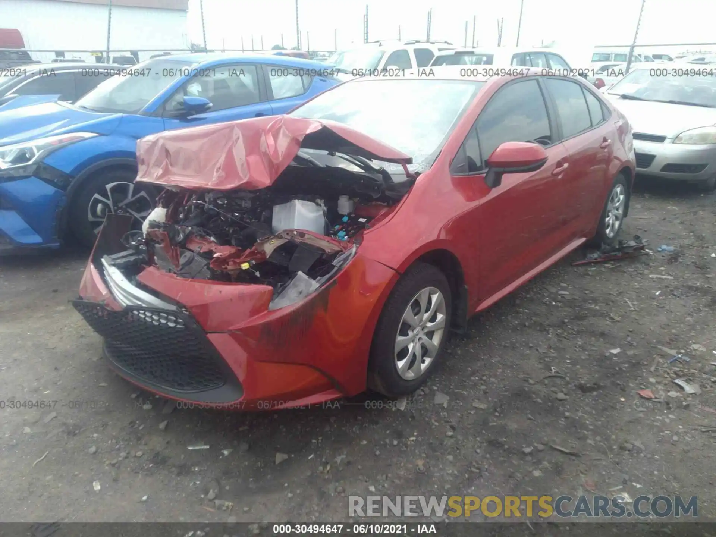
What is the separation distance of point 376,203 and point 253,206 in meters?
0.68

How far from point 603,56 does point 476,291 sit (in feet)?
69.5

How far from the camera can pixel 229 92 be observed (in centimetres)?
547

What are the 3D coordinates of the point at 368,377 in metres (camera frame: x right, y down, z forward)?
(0.05, 0.53, 2.48)

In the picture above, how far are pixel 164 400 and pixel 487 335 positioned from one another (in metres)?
2.00

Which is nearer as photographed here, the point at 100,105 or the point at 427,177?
the point at 427,177

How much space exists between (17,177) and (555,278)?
14.5 ft

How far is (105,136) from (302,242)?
10.3 ft

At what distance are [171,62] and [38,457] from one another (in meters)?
4.36

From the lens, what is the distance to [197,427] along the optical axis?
2.53 metres

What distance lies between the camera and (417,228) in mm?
2469

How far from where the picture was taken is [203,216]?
283 cm

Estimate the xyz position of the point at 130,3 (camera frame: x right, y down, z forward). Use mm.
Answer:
(-16417, -19080, 36844)

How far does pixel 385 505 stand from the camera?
2.12m

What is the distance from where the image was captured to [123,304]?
7.68 feet

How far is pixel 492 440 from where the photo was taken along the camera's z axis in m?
2.44

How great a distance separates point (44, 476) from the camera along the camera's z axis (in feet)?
7.39

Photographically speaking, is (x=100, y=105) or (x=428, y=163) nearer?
(x=428, y=163)

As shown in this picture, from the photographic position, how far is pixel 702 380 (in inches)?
113

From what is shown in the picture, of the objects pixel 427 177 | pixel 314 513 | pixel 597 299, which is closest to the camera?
pixel 314 513

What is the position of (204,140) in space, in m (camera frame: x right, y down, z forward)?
(-0.76, -0.64, 2.53)

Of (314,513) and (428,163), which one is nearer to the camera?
(314,513)

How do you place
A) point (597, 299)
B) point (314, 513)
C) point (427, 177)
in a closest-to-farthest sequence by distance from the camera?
point (314, 513)
point (427, 177)
point (597, 299)
